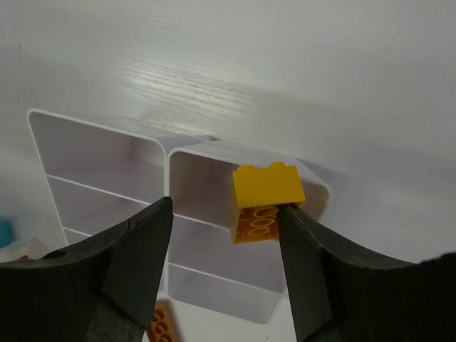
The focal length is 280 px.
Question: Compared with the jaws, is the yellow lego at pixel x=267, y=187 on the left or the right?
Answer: right

